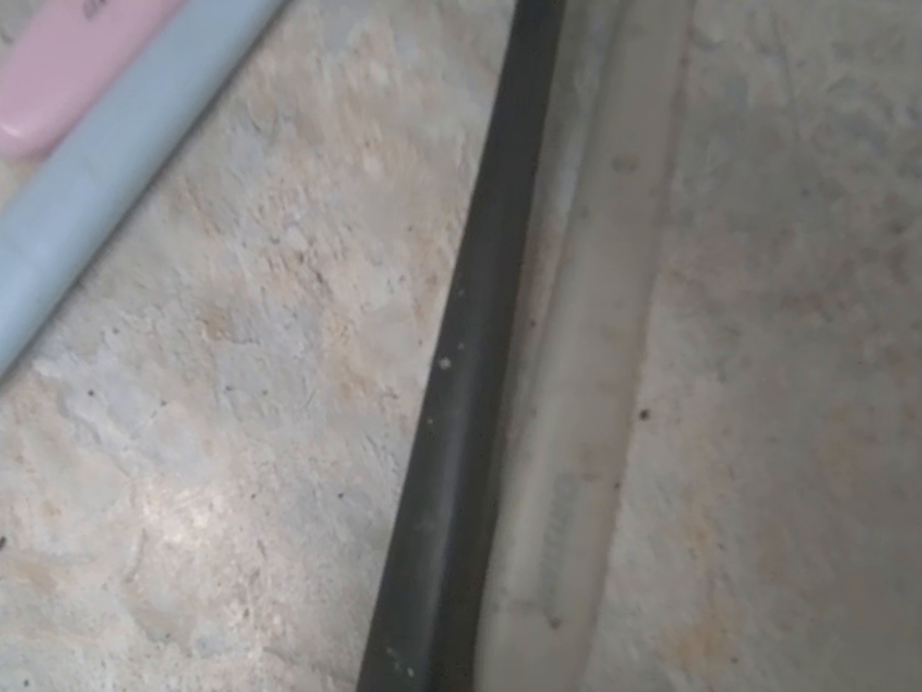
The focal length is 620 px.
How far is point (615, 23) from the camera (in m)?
0.094
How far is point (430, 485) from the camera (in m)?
0.091
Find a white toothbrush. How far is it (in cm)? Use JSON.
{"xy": [568, 461], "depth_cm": 9.3}
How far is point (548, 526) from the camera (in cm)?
9.3
